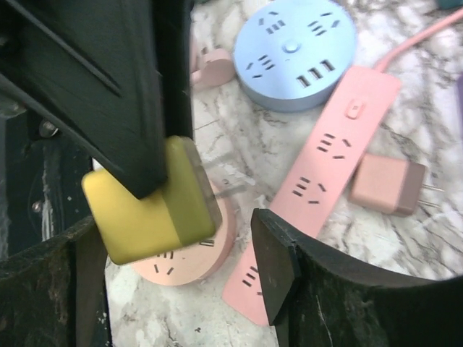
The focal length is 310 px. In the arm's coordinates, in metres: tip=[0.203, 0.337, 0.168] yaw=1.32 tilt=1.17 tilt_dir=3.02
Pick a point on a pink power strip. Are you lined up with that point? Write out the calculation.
Pink power strip: at (364, 97)
Going straight down, the gripper lands at: (182, 214)
Gap right in the image ≈ 0.115 m
Gap up in the image ≈ 0.107 m
Image right, in the arm's axes = (cos(yaw), sin(yaw)) = (cos(1.32), sin(1.32)) = (0.248, 0.969)
Image up, in the arm's axes = (-sin(yaw), cos(yaw)) = (-0.969, 0.248)
Move = gap right × image right + gap up × image up = 0.115 × (0.248, 0.969) + 0.107 × (-0.969, 0.248) = (-0.075, 0.138) m
New position = tip + move = (0.203, 0.337) + (-0.075, 0.138) = (0.128, 0.475) m
Length of the move = √((-0.075)² + 0.138²) = 0.157 m
Lined up (within 0.02 m)? 0.157 ≥ 0.02, so no
